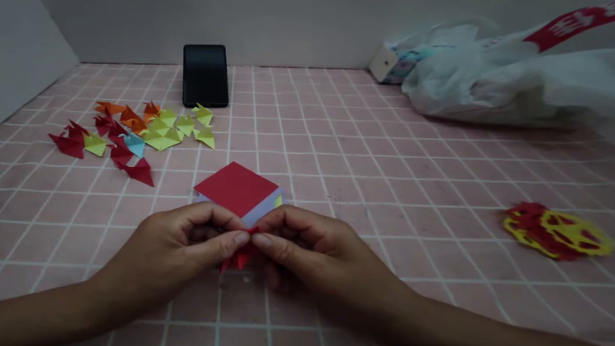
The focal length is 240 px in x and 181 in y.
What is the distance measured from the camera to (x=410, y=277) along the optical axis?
26.8 cm

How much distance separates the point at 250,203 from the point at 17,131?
0.37 metres

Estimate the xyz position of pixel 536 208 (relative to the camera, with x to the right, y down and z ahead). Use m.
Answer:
(0.244, 0.051, 0.375)

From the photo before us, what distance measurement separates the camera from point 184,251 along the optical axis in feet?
0.49

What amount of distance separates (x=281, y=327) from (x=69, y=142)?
1.181 feet

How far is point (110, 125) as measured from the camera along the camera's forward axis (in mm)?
265

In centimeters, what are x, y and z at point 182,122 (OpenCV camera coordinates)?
(-18.6, -10.3, 32.5)

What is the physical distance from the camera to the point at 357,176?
34.2 cm

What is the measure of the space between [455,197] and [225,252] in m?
0.30

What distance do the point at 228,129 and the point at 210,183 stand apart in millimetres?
140

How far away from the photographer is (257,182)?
0.28 metres

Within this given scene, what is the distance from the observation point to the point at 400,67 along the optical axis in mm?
500

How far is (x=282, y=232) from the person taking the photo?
21.5 cm

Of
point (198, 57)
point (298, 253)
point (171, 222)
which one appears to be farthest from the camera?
point (198, 57)

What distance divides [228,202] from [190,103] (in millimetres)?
250

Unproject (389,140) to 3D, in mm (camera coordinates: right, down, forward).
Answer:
(113, -66, 412)

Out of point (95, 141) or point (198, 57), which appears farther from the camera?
point (198, 57)

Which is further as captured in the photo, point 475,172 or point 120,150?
point 475,172

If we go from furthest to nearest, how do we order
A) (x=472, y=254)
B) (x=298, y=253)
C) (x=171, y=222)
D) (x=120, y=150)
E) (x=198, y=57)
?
(x=198, y=57) → (x=472, y=254) → (x=120, y=150) → (x=298, y=253) → (x=171, y=222)

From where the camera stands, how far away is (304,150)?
1.154 ft

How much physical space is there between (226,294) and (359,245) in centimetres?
12.5

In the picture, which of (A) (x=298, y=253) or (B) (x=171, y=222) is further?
(A) (x=298, y=253)

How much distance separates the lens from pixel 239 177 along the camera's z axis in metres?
0.28
